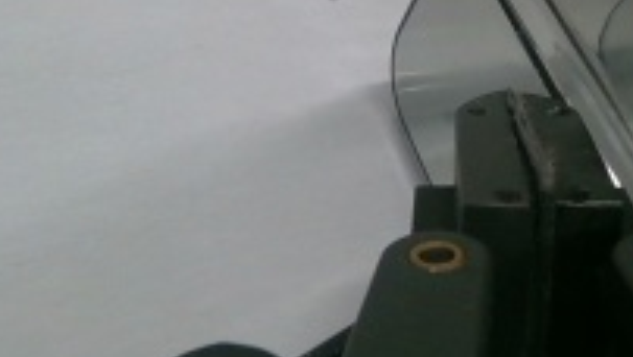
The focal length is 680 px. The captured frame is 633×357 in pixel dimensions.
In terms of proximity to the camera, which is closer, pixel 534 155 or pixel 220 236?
pixel 534 155

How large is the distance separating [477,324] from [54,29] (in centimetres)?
10.3

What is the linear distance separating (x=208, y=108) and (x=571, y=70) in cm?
6.9

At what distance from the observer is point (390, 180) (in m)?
0.135

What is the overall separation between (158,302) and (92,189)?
2.2cm

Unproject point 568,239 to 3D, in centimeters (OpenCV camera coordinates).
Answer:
(2.9, 0.7, 7.5)

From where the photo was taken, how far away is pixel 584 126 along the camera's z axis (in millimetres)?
89

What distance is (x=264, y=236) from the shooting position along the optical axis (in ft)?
0.406

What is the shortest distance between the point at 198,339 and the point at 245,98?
0.047 m

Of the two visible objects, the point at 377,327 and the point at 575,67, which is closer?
the point at 377,327

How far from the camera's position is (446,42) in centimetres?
11.5

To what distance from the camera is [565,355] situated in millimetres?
78

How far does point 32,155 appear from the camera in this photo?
0.395ft

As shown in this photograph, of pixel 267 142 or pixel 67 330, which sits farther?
pixel 267 142

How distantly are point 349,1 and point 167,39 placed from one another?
0.042 meters

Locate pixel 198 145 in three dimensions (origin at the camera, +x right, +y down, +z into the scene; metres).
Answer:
(-0.021, -0.006, 0.129)

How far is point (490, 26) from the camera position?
4.03 inches

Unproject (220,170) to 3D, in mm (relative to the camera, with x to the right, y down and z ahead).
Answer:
(-16, -2, 127)

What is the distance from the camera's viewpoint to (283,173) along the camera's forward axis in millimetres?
130

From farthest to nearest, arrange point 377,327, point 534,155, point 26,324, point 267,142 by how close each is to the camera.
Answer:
point 267,142 > point 26,324 > point 534,155 > point 377,327

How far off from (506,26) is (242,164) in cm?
5.5

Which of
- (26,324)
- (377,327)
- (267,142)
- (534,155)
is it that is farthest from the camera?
(267,142)

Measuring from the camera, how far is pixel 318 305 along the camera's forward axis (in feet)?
0.394
